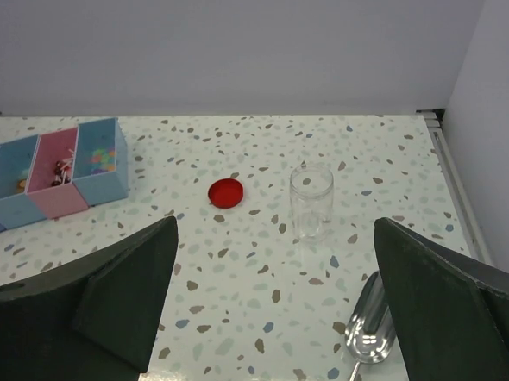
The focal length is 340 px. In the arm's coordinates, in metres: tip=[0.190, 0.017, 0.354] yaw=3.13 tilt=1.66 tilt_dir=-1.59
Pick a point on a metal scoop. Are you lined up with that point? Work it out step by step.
Metal scoop: pixel (369, 334)
Going straight down, the gripper lands: below the picture
Gap right in the picture ≈ 0.092 m
Gap up in the picture ≈ 0.073 m
Picture right, in the arm's axes = (cos(yaw), sin(yaw)) = (cos(3.13), sin(3.13)) = (-1.000, 0.012)
Picture up, in the arm's axes = (-sin(yaw), cos(yaw)) = (-0.012, -1.000)
Move = gap right * picture right + gap up * picture up = 0.092 * (-1.000, 0.012) + 0.073 * (-0.012, -1.000) = (-0.093, -0.072) m
Goal = tip + move = (0.190, 0.017) + (-0.093, -0.072) = (0.097, -0.055) m
Length of the move = sqrt((-0.093)^2 + (-0.072)^2) = 0.118 m
Lined up (within 0.02 m)? 0.118 >= 0.02, so no
